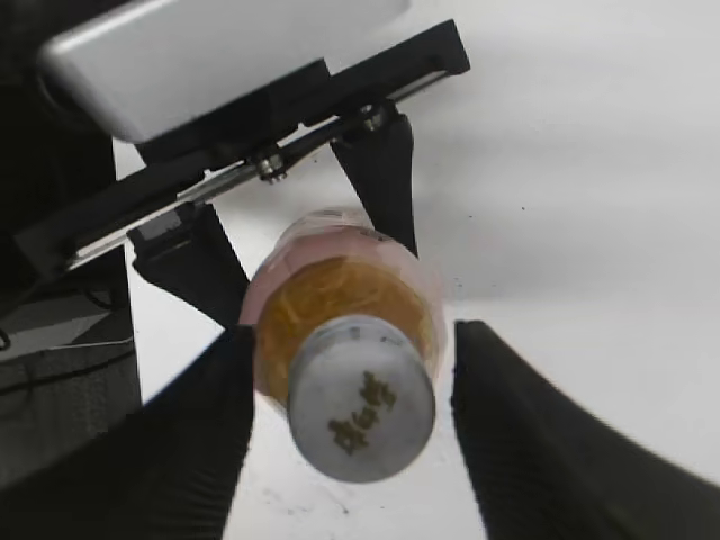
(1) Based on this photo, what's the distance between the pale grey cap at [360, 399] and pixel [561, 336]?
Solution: 0.257m
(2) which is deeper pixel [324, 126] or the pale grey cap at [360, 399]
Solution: Pixel [324, 126]
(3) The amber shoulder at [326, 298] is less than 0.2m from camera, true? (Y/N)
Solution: Y
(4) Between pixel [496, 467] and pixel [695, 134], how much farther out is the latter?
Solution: 0.229m
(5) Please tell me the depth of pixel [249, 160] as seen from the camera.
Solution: 0.167m
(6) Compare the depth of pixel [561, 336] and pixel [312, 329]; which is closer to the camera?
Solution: Pixel [312, 329]
